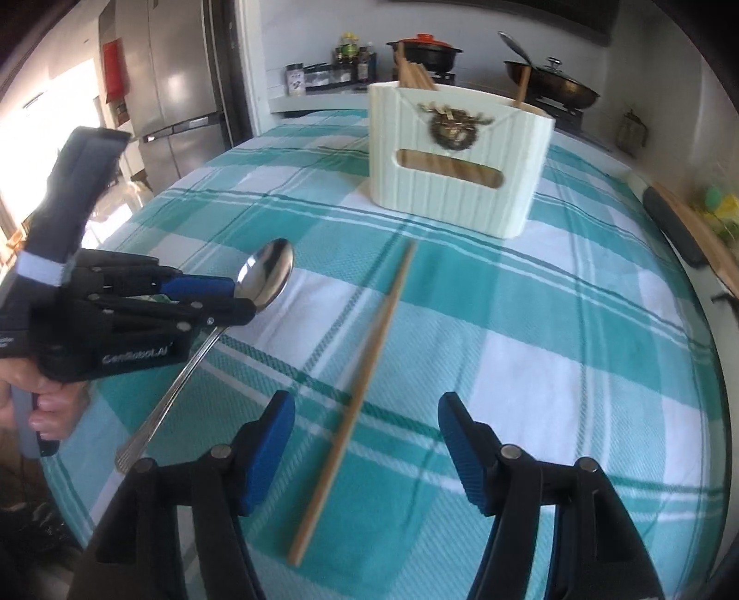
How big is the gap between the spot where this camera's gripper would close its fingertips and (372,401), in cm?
1.9

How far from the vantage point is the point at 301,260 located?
0.220 meters

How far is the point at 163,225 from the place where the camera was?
282 mm

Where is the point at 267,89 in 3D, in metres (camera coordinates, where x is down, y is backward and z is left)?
(-0.704, -0.615, 0.298)

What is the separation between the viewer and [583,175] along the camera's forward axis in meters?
0.390

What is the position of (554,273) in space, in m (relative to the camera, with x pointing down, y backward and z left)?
(-0.040, -0.208, -0.166)

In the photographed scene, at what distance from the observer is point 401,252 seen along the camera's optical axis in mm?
221

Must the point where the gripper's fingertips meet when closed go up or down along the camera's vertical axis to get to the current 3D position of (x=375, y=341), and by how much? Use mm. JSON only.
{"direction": "up", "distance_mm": 23}

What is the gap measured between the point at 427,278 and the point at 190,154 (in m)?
1.209

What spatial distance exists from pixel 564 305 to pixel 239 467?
23.4 cm

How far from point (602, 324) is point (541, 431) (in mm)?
120

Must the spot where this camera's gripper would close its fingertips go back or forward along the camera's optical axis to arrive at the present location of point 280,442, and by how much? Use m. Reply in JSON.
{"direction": "back", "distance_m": 0.033}

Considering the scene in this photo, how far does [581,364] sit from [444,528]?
140mm

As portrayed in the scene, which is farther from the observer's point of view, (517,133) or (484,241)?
(484,241)

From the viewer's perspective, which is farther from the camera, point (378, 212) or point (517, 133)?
point (378, 212)

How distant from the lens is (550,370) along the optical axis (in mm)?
153

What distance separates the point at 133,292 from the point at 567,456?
0.286 m

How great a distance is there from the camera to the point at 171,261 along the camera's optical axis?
233 millimetres

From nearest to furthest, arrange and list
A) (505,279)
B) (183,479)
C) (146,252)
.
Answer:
(183,479) < (505,279) < (146,252)

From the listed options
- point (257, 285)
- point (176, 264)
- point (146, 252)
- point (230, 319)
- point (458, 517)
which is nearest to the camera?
point (458, 517)

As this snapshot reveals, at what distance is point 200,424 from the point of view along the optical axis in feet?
0.445

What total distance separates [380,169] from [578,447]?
26.9 centimetres

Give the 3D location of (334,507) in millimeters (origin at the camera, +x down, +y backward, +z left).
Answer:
(88, -112, 15)

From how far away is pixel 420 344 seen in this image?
0.555 ft

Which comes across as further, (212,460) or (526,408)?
(526,408)

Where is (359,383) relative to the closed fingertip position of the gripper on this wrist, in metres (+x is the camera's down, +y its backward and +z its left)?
(-0.001, -0.023, 0.004)

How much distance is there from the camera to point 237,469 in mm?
67
